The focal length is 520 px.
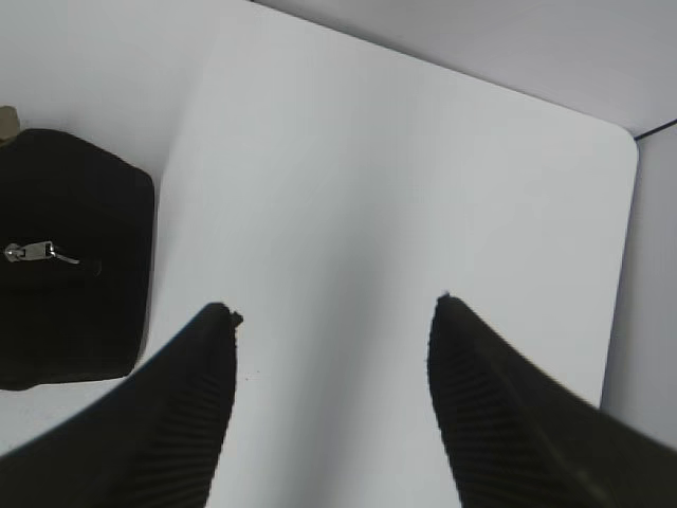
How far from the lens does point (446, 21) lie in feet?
1.427

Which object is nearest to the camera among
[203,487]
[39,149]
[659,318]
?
[203,487]

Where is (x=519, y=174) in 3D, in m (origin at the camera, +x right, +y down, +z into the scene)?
(0.163, -0.055, 0.474)

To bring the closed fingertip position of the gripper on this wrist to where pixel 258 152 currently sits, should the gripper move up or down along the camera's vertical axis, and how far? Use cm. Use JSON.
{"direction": "up", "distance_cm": 9.5}

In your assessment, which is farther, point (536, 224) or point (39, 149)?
point (536, 224)

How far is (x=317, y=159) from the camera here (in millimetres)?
450

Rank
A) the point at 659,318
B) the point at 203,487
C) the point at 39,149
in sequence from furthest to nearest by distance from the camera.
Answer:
1. the point at 659,318
2. the point at 39,149
3. the point at 203,487

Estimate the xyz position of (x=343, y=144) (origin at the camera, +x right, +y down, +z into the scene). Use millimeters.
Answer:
(2, -79, 454)

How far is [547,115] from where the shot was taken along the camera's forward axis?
1.599 ft

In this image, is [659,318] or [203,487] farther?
[659,318]

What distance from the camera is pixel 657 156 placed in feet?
1.604

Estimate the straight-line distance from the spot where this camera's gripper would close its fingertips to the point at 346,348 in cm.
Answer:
32.8

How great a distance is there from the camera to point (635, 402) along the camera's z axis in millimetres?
466

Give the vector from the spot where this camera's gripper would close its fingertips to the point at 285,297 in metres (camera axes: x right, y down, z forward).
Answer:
(-0.046, 0.028, 0.316)

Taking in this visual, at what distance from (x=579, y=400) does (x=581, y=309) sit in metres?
0.432

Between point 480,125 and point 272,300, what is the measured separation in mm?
245

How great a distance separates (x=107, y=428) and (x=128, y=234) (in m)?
0.357

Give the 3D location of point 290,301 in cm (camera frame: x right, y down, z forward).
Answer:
(-4.3, 5.6, 43.7)

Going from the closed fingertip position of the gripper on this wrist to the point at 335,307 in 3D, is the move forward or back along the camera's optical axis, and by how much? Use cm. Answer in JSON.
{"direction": "forward", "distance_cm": 32.1}

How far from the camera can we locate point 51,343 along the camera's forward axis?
378 millimetres

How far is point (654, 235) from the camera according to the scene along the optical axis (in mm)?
481

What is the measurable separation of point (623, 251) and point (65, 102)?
0.509m

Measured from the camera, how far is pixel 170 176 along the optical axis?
432 mm

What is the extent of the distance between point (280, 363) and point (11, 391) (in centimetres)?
20.2

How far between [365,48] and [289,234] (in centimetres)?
18.2

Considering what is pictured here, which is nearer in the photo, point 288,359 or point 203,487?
point 203,487

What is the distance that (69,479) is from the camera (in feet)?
0.193
